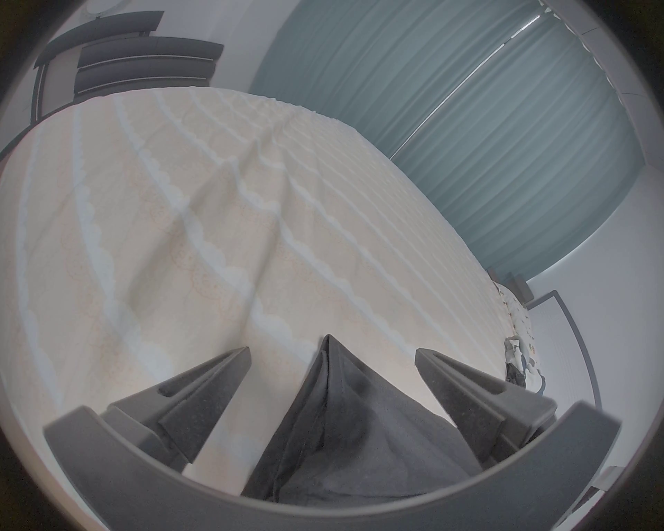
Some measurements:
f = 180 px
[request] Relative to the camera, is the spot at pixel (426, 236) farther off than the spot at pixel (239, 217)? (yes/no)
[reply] Yes.
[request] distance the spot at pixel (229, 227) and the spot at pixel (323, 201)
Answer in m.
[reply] About 0.146 meters.
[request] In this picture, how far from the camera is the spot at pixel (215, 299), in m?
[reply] About 0.110 meters.
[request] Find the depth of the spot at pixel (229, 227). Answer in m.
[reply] About 0.145 meters.
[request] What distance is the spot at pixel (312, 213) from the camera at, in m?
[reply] About 0.223 meters.
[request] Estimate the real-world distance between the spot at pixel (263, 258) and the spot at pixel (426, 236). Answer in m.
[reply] About 0.472 meters.
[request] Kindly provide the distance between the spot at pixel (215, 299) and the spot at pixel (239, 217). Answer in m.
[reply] About 0.084 meters.
